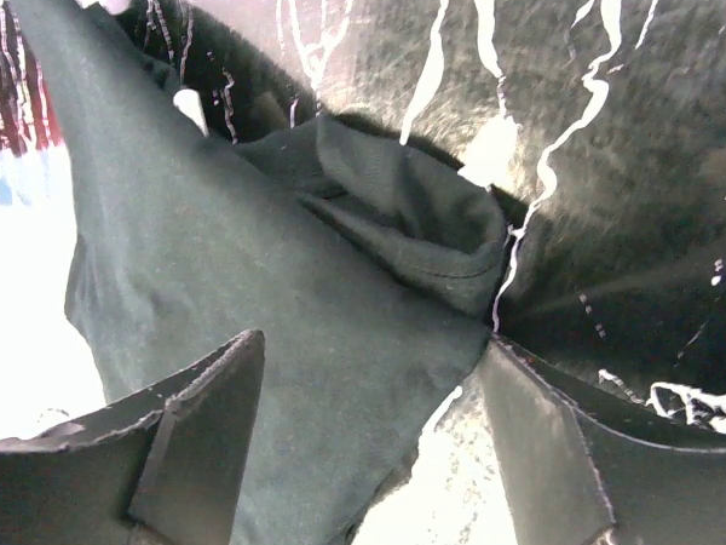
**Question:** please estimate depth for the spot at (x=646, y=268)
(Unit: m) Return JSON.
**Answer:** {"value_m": 0.116}

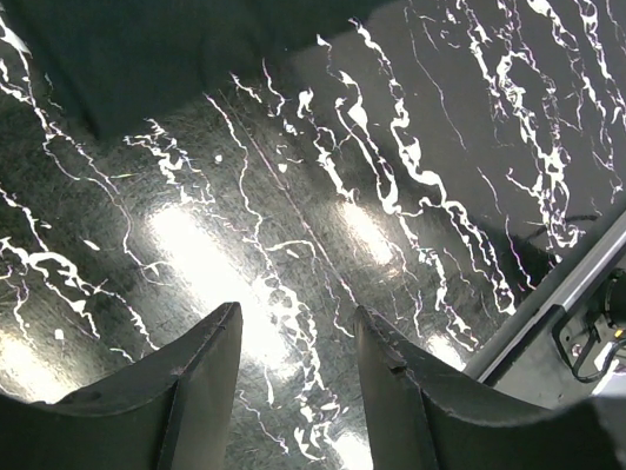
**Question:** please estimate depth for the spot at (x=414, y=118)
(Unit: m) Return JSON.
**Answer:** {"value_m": 0.400}

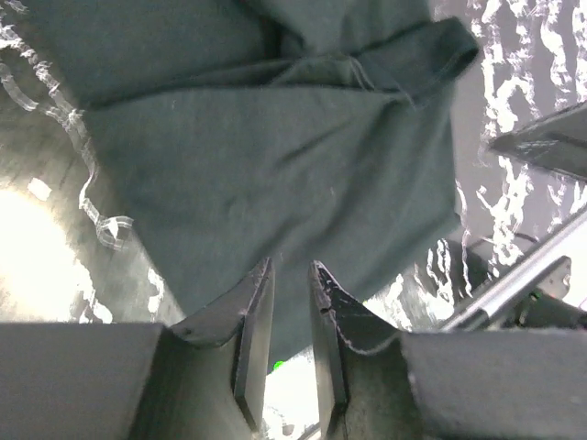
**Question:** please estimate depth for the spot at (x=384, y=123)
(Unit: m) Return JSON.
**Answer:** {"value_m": 0.289}

